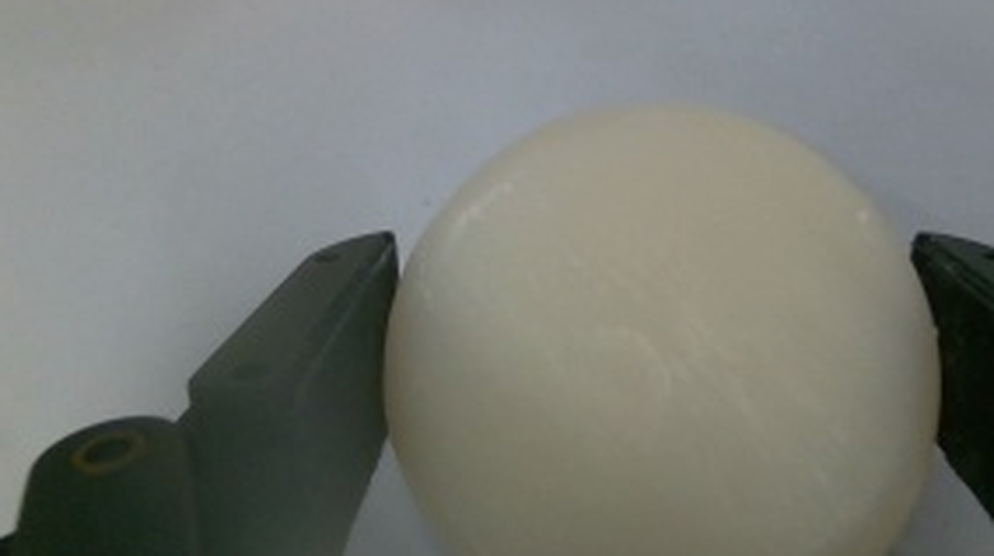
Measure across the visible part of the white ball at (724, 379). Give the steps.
Real size ≈ 5.7 cm
Opposite edges: (386, 379), (936, 379)
Apparent size = 936 − 386 = 550 px
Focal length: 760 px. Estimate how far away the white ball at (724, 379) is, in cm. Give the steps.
Depth = focal length × real size ÷ apparent size = 760 × 5.7 ÷ 550 = 7.9 cm
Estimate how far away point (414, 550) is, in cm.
11.2
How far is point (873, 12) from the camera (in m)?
0.14
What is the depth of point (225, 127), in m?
0.14
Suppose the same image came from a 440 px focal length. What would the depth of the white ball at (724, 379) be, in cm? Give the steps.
Depth = focal length × real size ÷ apparent size = 440 × 5.7 ÷ 550 = 4.6 cm
